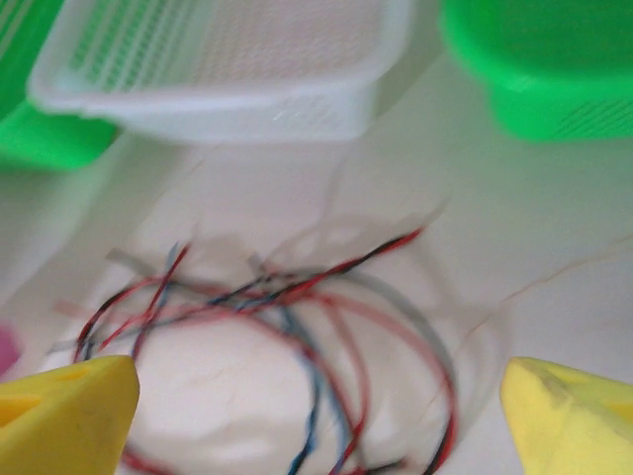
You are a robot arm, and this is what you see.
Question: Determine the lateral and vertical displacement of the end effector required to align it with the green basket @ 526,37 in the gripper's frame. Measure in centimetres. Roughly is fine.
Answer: 16 centimetres right / 8 centimetres up

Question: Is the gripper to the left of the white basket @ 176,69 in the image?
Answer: No

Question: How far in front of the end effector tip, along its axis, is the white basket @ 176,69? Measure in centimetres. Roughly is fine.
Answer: 33 centimetres

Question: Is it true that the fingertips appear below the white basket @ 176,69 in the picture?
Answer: Yes

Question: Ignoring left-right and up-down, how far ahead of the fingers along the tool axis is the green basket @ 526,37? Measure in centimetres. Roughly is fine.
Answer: 26 centimetres

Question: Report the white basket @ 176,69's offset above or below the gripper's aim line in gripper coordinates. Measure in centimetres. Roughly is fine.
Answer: 5 centimetres up

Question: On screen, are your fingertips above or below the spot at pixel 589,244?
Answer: Below

